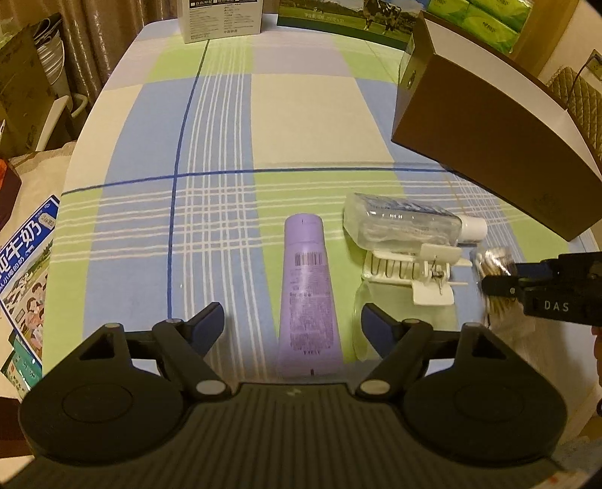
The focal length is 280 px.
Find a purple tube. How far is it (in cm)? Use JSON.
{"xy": [308, 345], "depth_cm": 17.0}
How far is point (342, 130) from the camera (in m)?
0.28
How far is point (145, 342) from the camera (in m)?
0.08
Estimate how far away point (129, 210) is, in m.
0.21
